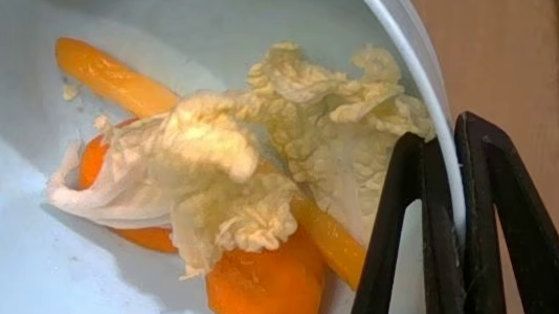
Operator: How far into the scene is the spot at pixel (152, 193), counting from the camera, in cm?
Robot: about 15.8 centimetres
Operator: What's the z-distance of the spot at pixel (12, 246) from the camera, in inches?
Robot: about 6.3 inches
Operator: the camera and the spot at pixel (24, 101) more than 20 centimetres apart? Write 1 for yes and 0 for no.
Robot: 0
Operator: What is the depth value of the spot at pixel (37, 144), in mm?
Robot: about 166 millimetres
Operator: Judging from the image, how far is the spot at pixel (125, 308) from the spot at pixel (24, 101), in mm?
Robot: about 52 millimetres
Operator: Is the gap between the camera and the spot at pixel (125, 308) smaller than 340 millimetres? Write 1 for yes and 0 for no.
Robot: 1
